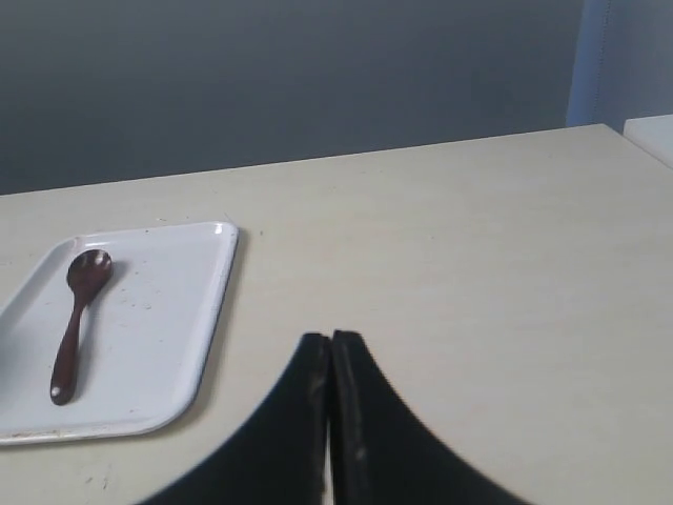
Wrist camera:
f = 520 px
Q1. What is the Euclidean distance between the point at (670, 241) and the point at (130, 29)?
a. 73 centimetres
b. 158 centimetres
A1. a

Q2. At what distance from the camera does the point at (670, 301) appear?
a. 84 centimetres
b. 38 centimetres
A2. b

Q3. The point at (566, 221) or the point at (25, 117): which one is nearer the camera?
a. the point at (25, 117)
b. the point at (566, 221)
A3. b

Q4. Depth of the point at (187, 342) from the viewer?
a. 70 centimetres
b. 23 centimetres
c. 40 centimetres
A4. c

